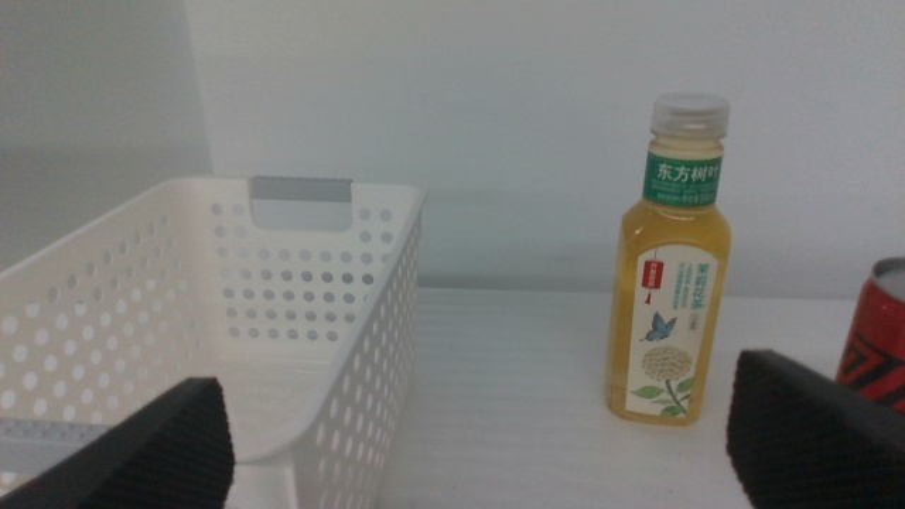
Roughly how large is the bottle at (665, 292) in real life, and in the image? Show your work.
True span ≈ 20.3 cm
Opposite edges: (644, 422), (699, 94)
Apparent span = sqrt((699 - 644)^2 + (422 - 94)^2) = 333 px
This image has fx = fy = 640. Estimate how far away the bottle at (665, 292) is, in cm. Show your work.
Depth = focal length * true span / apparent span = 640 * 20.3 / 333 = 39.0 cm
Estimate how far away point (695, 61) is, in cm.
52.6
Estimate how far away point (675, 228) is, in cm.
36.1
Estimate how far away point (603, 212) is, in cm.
59.4
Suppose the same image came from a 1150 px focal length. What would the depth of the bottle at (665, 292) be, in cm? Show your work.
Depth = focal length * true span / apparent span = 1150 * 20.3 / 333 = 70.1 cm
